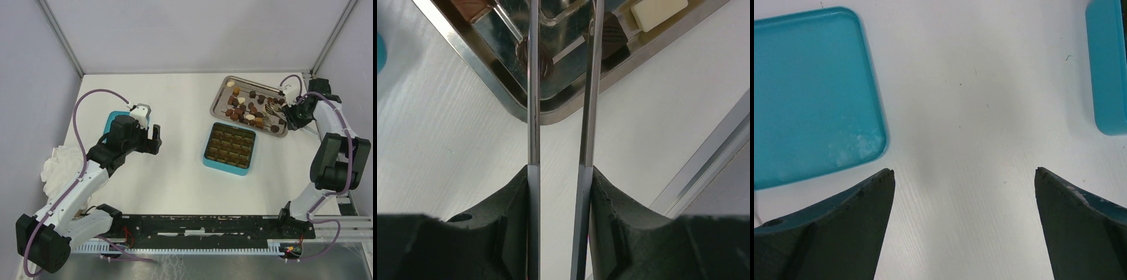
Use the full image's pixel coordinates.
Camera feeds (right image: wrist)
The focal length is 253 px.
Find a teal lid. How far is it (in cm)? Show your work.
Location: (792, 98)
Opposite edges: (776, 16), (805, 180)
Size in pixels = √((805 - 776)² + (180 - 16)²) = 167 px
Physical size ≈ 19.5 cm
Depth = focal length · physical size / size in pixels = 253 · 19.5 / 167 = 29.5 cm
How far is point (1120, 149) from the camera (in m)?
0.323
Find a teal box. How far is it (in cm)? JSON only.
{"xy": [1103, 70], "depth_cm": 29.8}
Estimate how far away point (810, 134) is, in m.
0.290
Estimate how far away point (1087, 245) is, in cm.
8.3
